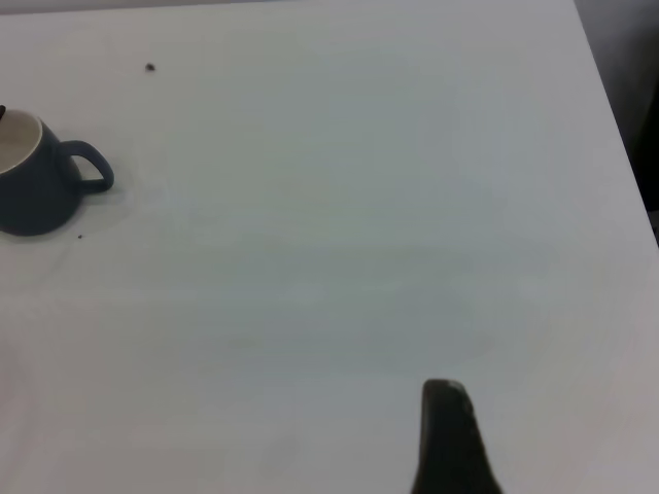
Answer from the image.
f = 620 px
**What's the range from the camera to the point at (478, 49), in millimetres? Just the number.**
675

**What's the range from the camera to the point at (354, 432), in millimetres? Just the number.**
467

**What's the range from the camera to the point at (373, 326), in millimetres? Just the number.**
511

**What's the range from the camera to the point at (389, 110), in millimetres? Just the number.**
637

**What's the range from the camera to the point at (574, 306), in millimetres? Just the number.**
510

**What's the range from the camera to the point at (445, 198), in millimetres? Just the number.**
575

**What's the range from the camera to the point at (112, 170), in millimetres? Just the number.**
620

